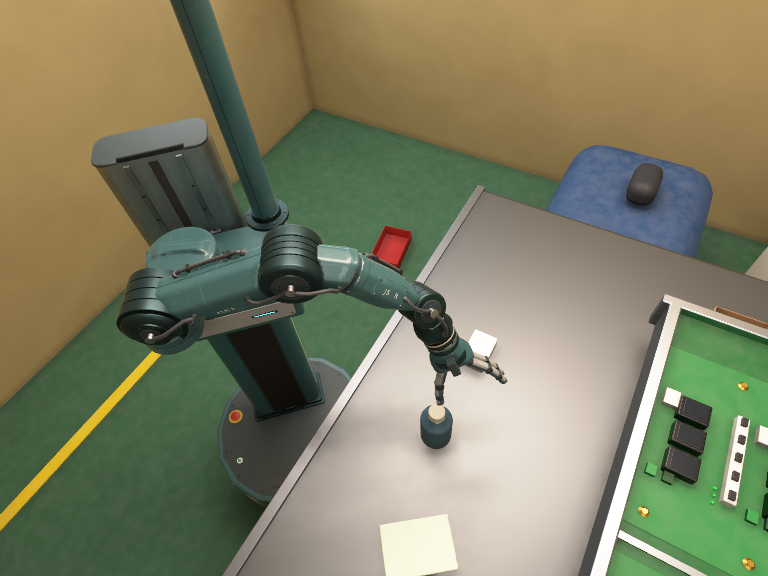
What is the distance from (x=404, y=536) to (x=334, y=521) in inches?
5.74

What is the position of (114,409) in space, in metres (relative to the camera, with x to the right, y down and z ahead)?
(-1.113, 0.502, 2.046)

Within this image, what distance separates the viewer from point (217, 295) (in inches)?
27.85

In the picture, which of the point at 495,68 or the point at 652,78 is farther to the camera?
the point at 495,68

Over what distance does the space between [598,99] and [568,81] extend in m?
0.156

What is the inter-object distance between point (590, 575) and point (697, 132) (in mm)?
2010

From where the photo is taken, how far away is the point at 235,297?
706 mm

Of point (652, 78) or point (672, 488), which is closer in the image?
point (672, 488)

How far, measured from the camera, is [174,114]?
230.1cm

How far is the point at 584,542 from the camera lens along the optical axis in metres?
0.956

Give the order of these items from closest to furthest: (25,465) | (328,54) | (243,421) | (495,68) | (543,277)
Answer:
(543,277) → (243,421) → (25,465) → (495,68) → (328,54)

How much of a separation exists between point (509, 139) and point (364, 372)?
1.874m

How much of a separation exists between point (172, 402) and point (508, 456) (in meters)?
1.511

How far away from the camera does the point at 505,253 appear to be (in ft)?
4.565

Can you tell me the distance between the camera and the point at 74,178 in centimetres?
199.8

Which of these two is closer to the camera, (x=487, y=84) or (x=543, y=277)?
(x=543, y=277)

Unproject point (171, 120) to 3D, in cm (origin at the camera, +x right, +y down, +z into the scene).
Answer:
(-98.6, -77.7, 229.9)

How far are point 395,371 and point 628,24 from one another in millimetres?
1720

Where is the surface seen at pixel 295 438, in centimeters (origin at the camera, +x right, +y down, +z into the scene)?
(-29.9, 50.8, 167.1)

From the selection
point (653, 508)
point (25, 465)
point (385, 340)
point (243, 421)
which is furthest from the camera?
point (25, 465)

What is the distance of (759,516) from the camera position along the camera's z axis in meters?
0.827

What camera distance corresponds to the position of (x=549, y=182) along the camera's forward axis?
8.721 ft

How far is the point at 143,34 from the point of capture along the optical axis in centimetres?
202.6
